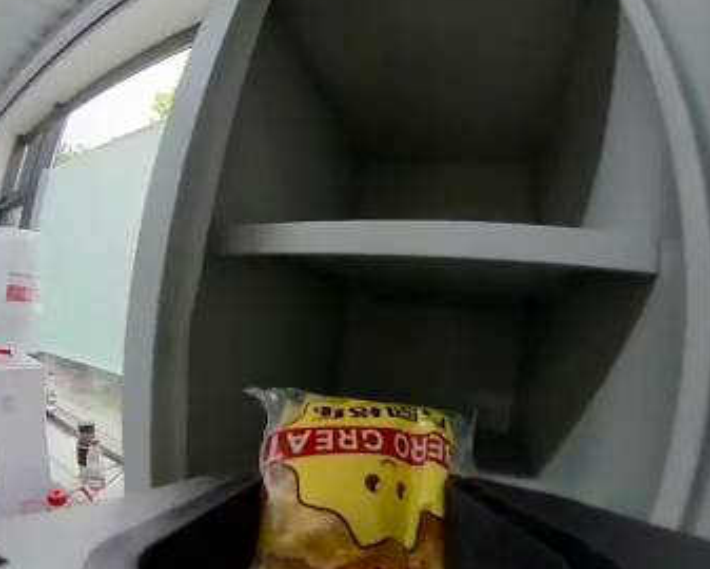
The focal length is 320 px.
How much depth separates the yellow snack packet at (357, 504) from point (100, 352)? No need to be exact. 1229mm
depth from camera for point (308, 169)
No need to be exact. 340mm
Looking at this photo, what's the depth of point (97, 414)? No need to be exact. 1308mm
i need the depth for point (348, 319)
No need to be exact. 527mm
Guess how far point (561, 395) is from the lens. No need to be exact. 259mm
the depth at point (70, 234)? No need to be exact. 1521mm
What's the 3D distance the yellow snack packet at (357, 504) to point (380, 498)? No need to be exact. 7mm
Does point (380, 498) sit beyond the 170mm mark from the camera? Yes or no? no
